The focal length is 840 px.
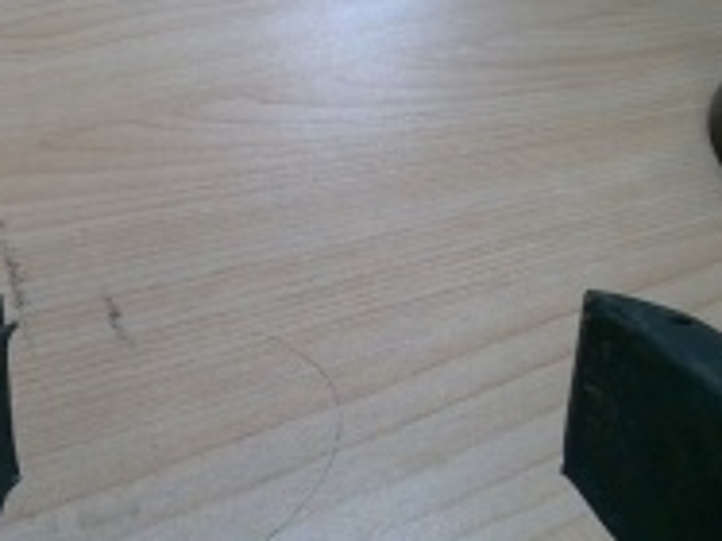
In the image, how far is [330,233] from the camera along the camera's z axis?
0.724 ft

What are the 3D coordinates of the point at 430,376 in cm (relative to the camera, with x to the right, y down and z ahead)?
(1.5, 2.5, 19.9)

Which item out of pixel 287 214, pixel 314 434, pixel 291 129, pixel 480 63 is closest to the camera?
pixel 314 434

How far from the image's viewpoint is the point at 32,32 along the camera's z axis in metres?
0.248

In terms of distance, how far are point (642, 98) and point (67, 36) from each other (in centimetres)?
18.1

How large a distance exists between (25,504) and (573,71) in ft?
0.706

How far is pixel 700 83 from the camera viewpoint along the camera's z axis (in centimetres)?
29.4

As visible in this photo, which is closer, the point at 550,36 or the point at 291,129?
the point at 291,129

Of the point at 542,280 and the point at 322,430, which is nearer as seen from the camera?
the point at 322,430

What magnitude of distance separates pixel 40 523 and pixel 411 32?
0.646ft

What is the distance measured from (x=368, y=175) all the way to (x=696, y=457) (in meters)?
0.161

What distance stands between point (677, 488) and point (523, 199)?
0.161 m

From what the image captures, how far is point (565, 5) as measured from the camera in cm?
31.0

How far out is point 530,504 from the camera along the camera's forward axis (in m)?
0.184

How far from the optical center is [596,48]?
0.297 m

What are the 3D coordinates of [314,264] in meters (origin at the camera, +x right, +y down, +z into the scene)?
(-0.012, -0.001, 0.213)

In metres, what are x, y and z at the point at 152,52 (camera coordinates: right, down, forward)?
(-0.064, -0.068, 0.253)

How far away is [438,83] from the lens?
0.883 feet

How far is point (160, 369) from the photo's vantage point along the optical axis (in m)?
0.184

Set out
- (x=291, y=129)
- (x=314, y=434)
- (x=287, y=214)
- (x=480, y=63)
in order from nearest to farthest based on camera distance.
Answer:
(x=314, y=434)
(x=287, y=214)
(x=291, y=129)
(x=480, y=63)

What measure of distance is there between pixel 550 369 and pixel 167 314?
0.299 ft

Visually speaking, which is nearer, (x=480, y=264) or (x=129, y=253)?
(x=129, y=253)

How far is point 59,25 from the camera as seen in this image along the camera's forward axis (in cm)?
25.3
